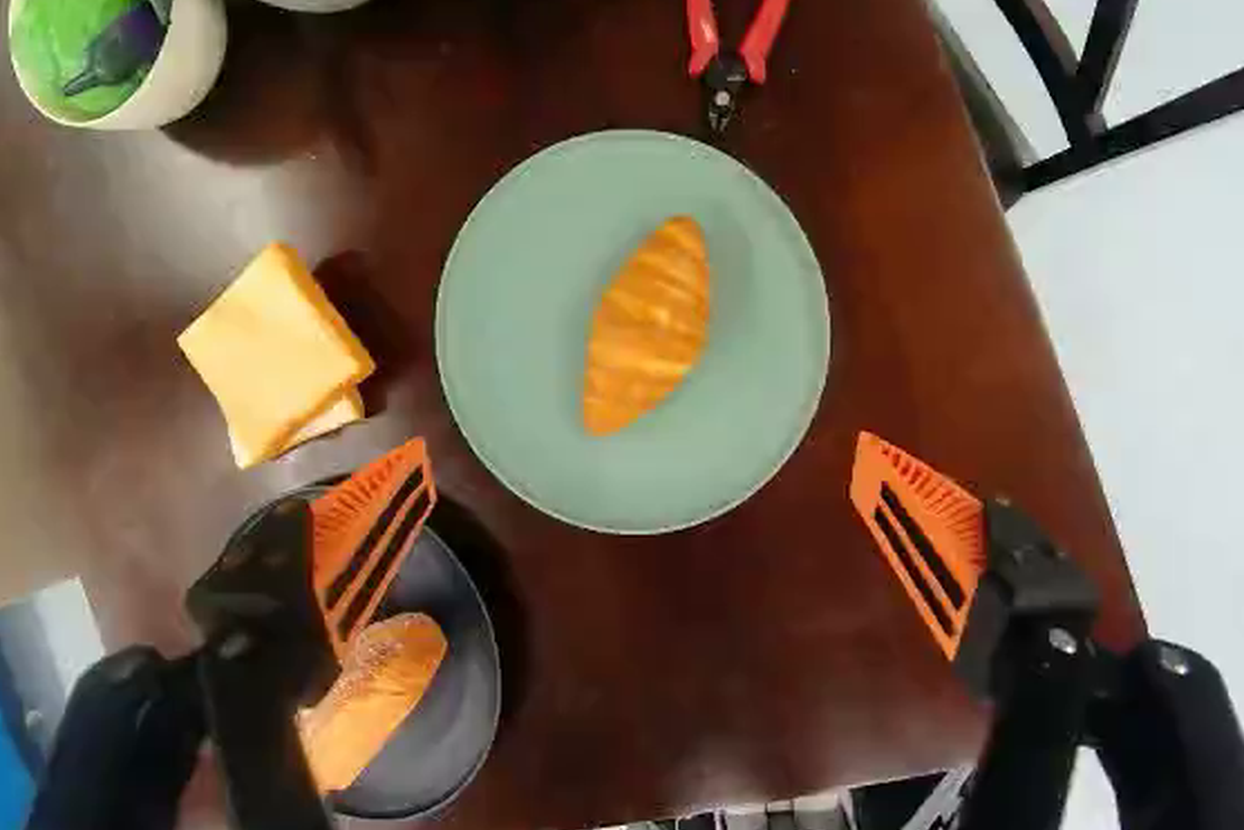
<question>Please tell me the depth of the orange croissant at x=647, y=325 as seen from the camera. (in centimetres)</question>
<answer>30.5 centimetres</answer>
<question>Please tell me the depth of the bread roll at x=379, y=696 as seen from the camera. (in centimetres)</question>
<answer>34.0 centimetres</answer>
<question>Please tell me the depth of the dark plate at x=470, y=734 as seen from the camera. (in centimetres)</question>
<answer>38.4 centimetres</answer>
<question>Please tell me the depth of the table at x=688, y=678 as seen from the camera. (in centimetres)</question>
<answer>36.1 centimetres</answer>
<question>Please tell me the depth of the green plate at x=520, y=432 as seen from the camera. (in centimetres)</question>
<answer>36.6 centimetres</answer>
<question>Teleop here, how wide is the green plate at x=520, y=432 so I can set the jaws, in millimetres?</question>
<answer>256 millimetres</answer>
